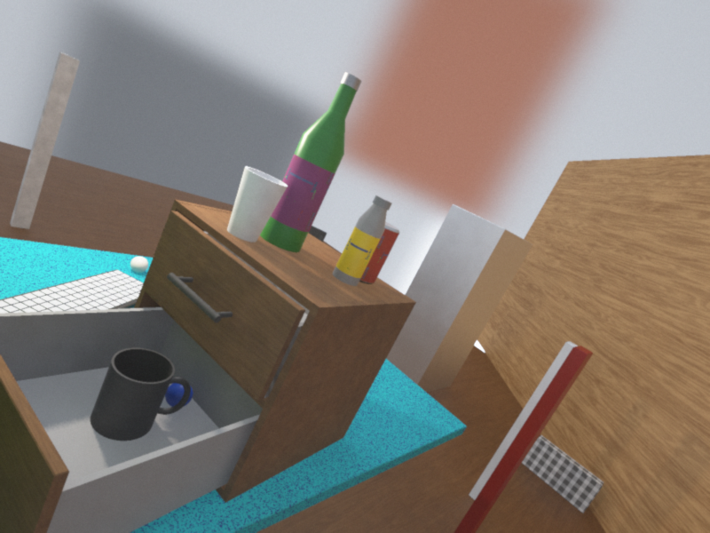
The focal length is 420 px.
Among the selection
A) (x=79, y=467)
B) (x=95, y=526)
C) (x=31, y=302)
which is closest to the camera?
(x=95, y=526)

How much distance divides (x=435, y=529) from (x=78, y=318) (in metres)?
1.872

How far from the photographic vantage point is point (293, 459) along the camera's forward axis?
0.711 meters

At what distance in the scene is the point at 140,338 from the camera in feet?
2.435

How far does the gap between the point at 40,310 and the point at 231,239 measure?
434 mm

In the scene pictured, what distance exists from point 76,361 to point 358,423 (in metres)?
0.558

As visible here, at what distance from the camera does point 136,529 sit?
0.506 meters

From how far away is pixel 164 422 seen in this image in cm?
66.3

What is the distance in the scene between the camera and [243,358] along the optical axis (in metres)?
0.576

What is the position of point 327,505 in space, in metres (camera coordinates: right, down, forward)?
(-0.116, 0.996, 1.753)

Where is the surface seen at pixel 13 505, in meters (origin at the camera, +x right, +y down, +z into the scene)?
(-0.322, 0.226, 0.397)

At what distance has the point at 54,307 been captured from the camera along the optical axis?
0.797 meters

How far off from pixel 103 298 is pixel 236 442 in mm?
528

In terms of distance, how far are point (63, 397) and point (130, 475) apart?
265 millimetres

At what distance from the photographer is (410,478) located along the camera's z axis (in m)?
2.176

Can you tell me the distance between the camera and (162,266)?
679mm

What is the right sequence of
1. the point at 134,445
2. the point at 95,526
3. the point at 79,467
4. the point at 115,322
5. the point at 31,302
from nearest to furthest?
the point at 95,526, the point at 79,467, the point at 134,445, the point at 115,322, the point at 31,302

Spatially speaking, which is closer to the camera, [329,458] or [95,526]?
[95,526]

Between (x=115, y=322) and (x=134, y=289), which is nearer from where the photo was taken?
(x=115, y=322)

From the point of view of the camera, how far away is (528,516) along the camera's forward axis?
2.339 metres

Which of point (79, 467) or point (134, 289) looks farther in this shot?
point (134, 289)

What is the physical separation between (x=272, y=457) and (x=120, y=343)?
324 millimetres

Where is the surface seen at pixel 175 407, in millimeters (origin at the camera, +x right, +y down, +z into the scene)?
(-279, 218, 653)
